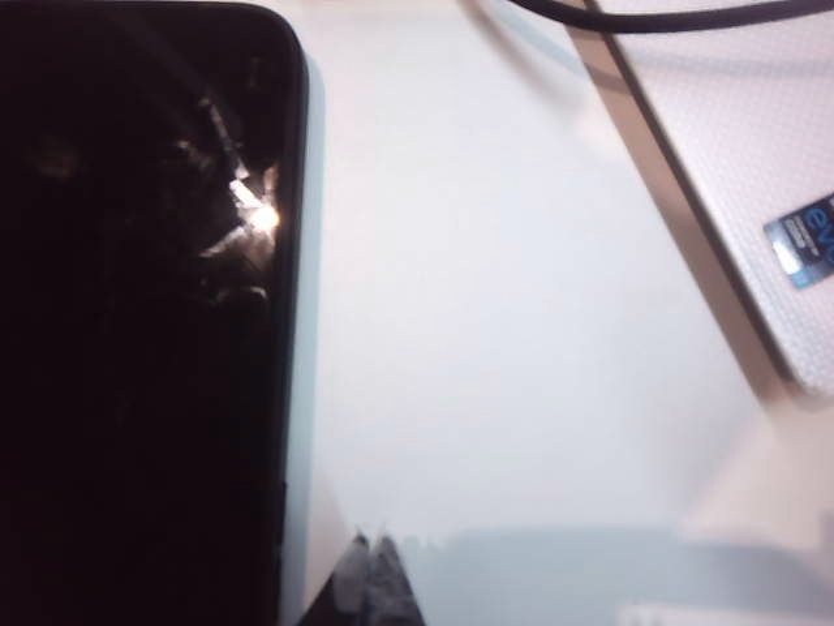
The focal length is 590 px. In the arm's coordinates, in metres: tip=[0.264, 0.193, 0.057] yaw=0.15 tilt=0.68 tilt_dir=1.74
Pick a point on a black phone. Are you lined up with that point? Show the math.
Black phone: pixel (151, 116)
Where the gripper would land if it went straight down: (384, 509)
Offset right in the image ≈ -0.049 m
Offset up in the image ≈ 0.079 m
Image right, in the arm's axes = (cos(yaw), sin(yaw)) = (cos(0.15), sin(0.15)) = (0.989, 0.149)
Image up, in the arm's axes = (-sin(yaw), cos(yaw)) = (-0.149, 0.989)
Move = offset right × image right + offset up × image up = -0.049 × (0.989, 0.149) + 0.079 × (-0.149, 0.989) = (-0.060, 0.071) m
Goal = tip + move = (0.264, 0.193) + (-0.060, 0.071) = (0.204, 0.264) m
Length of the move = √((-0.060)² + 0.071²) = 0.093 m
Lined up (within 0.02 m)? 0.093 ≥ 0.02, so no
